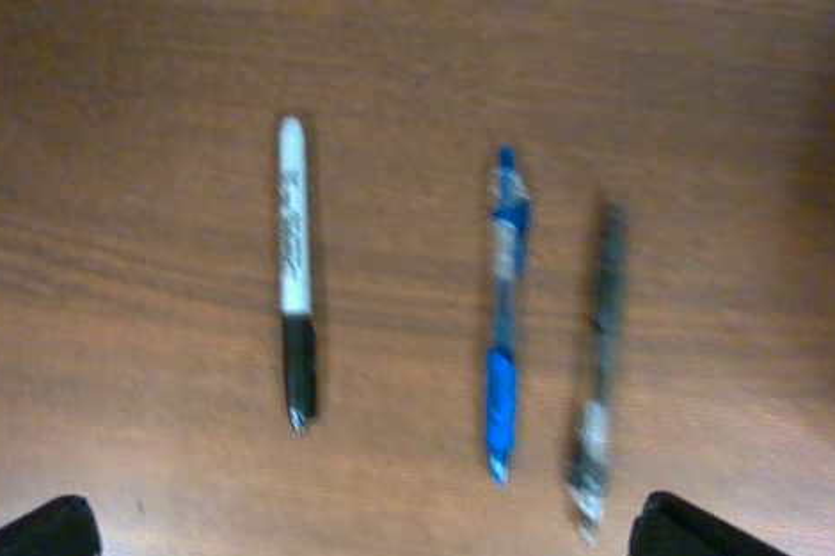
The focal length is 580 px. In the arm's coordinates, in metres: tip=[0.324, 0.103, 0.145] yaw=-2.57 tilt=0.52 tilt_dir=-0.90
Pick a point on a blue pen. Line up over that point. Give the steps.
Blue pen: pixel (512, 205)
Spot straight below the gripper: (394, 421)
Gap right in the picture ≈ 0.051 m
Gap up in the picture ≈ 0.094 m
Picture right, in the arm's axes = (cos(yaw), sin(yaw)) = (cos(-2.57), sin(-2.57)) = (-0.841, -0.541)
Picture up, in the arm's axes = (-sin(yaw), cos(yaw)) = (0.541, -0.841)
Move = gap right × picture right + gap up × picture up = 0.051 × (-0.841, -0.541) + 0.094 × (0.541, -0.841) = (0.008, -0.107) m
New position = tip + move = (0.324, 0.103) + (0.008, -0.107) = (0.332, -0.004) m
Distance to move = √(0.008² + (-0.107)²) = 0.107 m
Lined up before moving (within 0.02 m)? 0.107 ≥ 0.02, so no
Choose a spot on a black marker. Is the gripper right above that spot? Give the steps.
Black marker: pixel (295, 301)
Spot straight below the gripper: (394, 421)
Gap right in the picture ≈ -0.043 m
Gap up in the picture ≈ 0.051 m
Picture right, in the arm's axes = (cos(yaw), sin(yaw)) = (cos(-2.57), sin(-2.57)) = (-0.841, -0.541)
Picture up, in the arm's axes = (-sin(yaw), cos(yaw)) = (0.541, -0.841)
Move = gap right × picture right + gap up × picture up = -0.043 × (-0.841, -0.541) + 0.051 × (0.541, -0.841) = (0.064, -0.020) m
New position = tip + move = (0.324, 0.103) + (0.064, -0.020) = (0.388, 0.083) m
Distance to move = √(0.064² + (-0.020)²) = 0.067 m
Lined up (within 0.02 m)? 0.067 ≥ 0.02, so no
